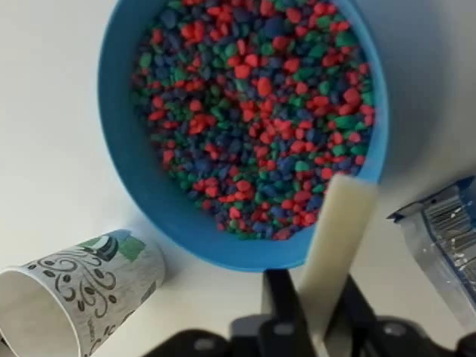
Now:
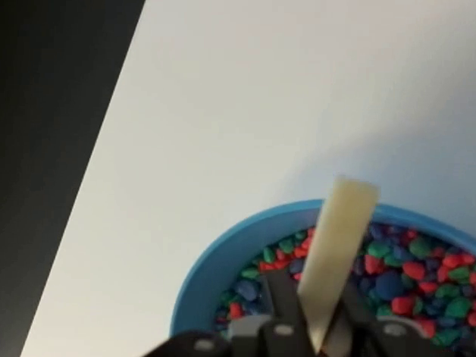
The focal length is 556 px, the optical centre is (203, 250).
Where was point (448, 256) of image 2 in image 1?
[318, 5]
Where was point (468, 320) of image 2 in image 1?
[322, 60]
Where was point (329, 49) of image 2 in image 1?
out of view
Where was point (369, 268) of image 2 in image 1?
[263, 11]
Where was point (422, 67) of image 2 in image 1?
out of view
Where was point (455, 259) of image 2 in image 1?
[322, 8]
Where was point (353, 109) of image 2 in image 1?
out of view
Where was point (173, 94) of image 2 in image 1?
out of view
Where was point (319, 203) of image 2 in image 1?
out of view
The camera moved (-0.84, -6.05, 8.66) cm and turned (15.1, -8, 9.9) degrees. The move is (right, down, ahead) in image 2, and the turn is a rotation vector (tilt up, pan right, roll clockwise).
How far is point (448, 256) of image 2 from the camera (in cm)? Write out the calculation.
Same point in image 1: (318, 5)
Lens distortion: small
With the camera's turn undone = (318, 5) rotated by (-15.1, 8, -9.9) degrees = (359, 138)
Shift in y = 138 - 256 = -118 px
Pixels from centre = 138 - 250 = -112 px
Depth = (focal length * move down - pixels from centre * move ahead) / shift = (556 * (-6.05) - (-112) * 8.66) / (-118) = (-3363.8 - (-969.92)) / (-118) = -2393.88 / (-118) = 20.3 cm
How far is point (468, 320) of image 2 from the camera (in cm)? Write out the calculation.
Same point in image 1: (322, 60)
Lens distortion: small
With the camera's turn undone = (322, 60) rotated by (-15.1, 8, -9.9) degrees = (375, 186)
Shift in y = 186 - 320 = -134 px
Pixels from centre = 186 - 250 = -64 px
Depth = (focal length * move down - pixels from centre * move ahead) / shift = (556 * (-6.05) - (-64) * 8.66) / (-134) = (-3363.8 - (-554.24)) / (-134) = -2809.56 / (-134) = 21.0 cm
